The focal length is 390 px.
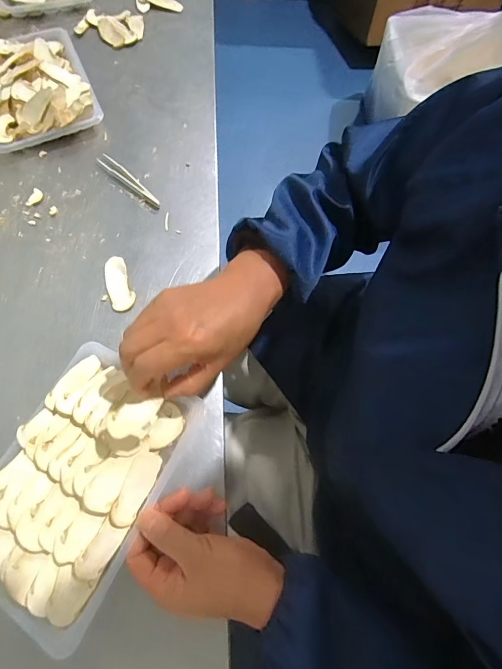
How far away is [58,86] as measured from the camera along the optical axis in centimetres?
45.3

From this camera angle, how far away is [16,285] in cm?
41.2

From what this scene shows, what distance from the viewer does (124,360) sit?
30.4 centimetres

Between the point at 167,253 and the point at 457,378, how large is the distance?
0.327 m

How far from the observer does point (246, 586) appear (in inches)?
11.76

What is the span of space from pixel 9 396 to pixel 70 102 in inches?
14.67

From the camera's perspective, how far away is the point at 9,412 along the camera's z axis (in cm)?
37.2

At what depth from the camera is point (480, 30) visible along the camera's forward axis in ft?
3.434

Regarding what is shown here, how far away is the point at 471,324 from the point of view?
0.239 m

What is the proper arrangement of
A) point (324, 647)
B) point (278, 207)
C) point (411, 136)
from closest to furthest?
point (324, 647) → point (411, 136) → point (278, 207)

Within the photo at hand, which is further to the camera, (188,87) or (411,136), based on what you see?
(188,87)

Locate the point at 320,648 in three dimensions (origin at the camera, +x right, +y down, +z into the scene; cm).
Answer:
(4.3, 20.4, 28.1)

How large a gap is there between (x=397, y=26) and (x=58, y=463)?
5.015 ft

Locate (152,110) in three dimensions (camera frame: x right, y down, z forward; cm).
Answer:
(-14.3, -32.4, 51.6)

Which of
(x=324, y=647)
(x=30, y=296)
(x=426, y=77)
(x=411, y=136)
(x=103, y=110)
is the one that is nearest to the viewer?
(x=324, y=647)

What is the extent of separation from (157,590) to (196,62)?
0.674 meters

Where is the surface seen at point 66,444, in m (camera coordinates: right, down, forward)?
(-0.165, 0.096, 0.341)

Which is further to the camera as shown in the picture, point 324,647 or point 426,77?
point 426,77

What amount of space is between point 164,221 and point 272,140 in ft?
4.186

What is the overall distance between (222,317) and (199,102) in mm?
399

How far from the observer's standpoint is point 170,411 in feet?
1.201

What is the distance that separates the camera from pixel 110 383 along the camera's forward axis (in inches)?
14.24
